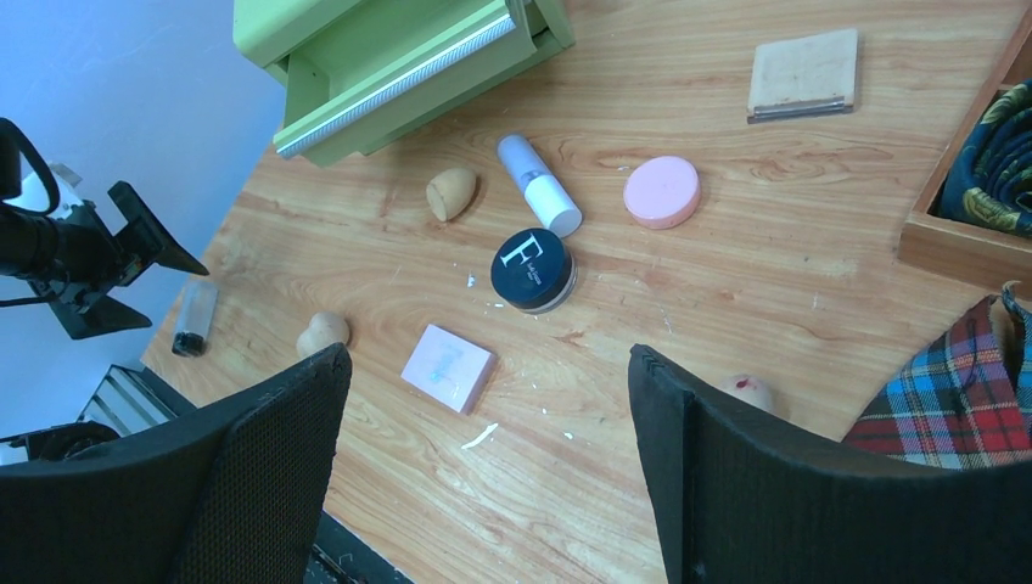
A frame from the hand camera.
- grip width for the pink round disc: 5cm.
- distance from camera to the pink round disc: 38cm.
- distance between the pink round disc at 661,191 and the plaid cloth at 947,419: 21cm.
